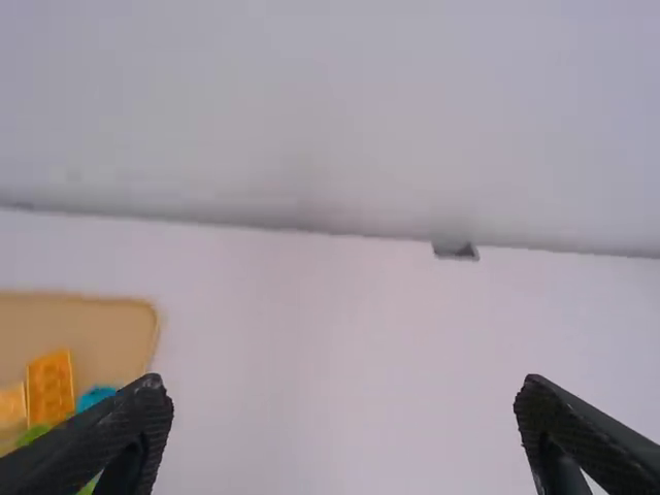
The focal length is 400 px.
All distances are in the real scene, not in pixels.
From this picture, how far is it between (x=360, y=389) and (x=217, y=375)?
14.1cm

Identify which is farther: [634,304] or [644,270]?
[644,270]

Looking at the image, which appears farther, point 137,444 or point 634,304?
point 634,304

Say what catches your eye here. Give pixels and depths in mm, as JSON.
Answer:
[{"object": "orange brick", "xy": [51, 388], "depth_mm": 334}]

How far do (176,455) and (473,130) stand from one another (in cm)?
45.1

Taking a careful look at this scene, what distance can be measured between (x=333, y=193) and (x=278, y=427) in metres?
0.292

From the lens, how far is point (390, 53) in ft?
1.323

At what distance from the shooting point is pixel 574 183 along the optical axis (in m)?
0.537

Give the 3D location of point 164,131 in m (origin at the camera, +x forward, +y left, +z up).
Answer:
(0.453, 0.197, 0.136)

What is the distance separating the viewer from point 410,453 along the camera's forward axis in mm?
367

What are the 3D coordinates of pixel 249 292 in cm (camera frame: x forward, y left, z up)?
(46.0, 10.3, -4.7)

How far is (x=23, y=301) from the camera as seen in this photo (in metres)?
0.403

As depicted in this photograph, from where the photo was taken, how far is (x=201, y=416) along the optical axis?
35.9 cm

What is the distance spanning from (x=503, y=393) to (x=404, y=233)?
25.3 cm

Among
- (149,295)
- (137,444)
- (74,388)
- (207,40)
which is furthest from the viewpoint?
(149,295)

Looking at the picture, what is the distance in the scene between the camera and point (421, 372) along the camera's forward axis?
0.426 m

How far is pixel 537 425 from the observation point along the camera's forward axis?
86 millimetres

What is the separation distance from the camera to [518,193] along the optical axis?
0.545 m
